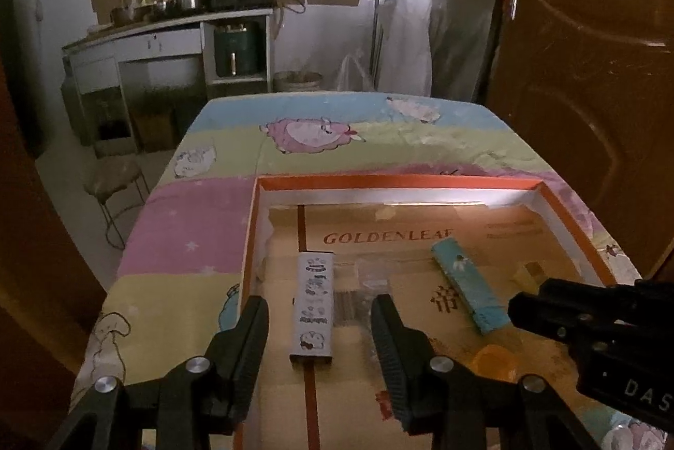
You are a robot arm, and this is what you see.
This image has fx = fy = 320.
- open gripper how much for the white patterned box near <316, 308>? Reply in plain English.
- 1.0 in, roughly.
